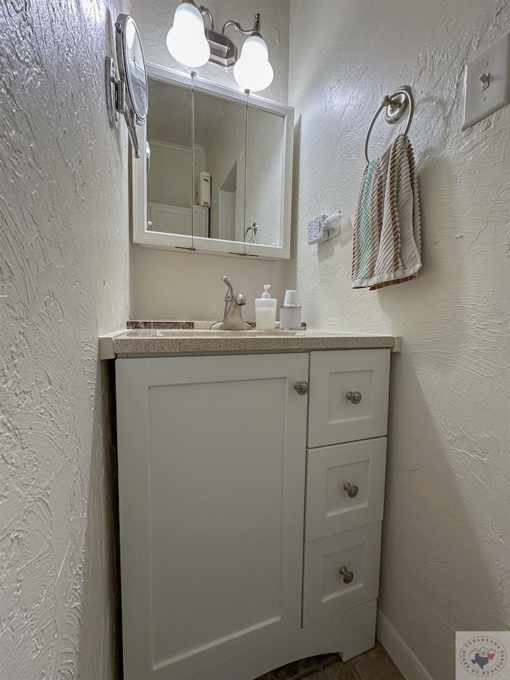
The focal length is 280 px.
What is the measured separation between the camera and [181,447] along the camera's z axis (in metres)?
0.58

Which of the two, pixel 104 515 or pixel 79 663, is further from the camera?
pixel 104 515

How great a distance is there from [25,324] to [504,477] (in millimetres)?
793

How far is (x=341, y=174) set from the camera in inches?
39.1

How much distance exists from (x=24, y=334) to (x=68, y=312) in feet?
0.41

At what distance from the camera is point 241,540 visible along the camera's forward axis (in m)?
0.64

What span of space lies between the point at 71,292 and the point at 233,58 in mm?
1399

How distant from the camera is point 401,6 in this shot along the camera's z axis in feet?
2.44

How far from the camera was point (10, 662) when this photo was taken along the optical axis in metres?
0.20

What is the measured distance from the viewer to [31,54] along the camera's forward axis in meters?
0.25

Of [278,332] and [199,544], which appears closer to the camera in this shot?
[199,544]

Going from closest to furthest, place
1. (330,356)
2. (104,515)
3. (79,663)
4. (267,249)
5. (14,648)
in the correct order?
(14,648)
(79,663)
(104,515)
(330,356)
(267,249)

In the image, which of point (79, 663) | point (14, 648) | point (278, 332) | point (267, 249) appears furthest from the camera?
point (267, 249)

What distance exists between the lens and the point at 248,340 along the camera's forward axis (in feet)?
1.99

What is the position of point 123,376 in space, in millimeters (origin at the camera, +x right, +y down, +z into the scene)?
(-250, 70, 536)

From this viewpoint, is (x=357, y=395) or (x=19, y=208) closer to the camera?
(x=19, y=208)

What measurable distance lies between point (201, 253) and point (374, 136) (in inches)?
28.8

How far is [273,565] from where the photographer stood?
681mm

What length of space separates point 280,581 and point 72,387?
2.27 ft

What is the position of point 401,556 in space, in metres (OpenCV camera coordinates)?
(0.39, 0.58, 0.76)

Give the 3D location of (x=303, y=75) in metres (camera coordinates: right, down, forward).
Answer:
(0.21, -1.14, 1.21)

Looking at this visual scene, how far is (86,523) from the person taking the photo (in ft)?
1.38

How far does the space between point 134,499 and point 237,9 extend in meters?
1.84
